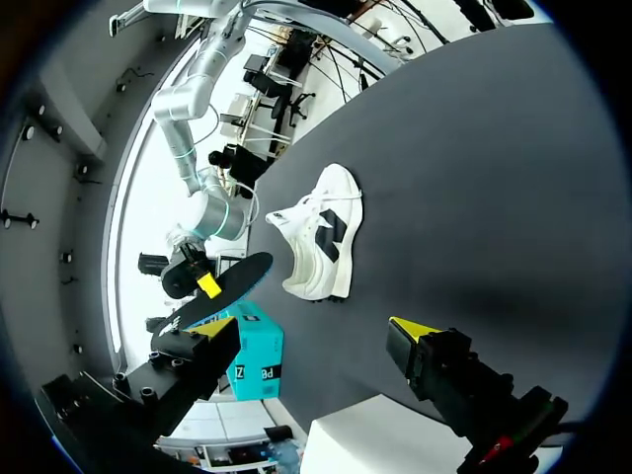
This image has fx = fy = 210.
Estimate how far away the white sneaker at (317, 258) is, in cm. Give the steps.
True size ≈ 21.3 cm
Opposite edges: (312, 190), (320, 299)
Apparent size = √((320 − 312)² + (299 − 190)²) = 109 px
Depth = focal length × true size ÷ apparent size = 210 × 21.3 ÷ 109 = 41.0 cm
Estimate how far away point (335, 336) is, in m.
0.417
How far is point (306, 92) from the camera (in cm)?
291.9
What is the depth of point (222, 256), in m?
2.968
